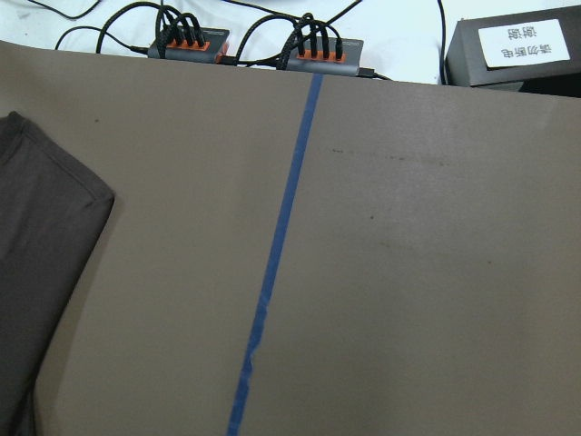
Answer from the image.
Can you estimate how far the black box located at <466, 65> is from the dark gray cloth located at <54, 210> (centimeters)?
43.9
